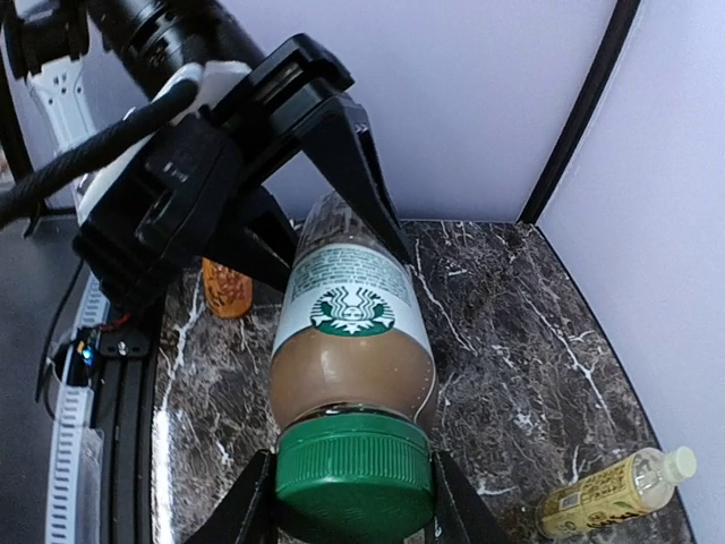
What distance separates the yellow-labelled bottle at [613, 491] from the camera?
26.1 cm

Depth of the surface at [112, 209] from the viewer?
6.9 cm

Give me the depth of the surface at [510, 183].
74.4 cm

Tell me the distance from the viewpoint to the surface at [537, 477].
40.2 cm

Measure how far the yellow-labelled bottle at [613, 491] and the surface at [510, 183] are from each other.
62.5 cm

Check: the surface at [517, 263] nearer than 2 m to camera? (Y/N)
Y

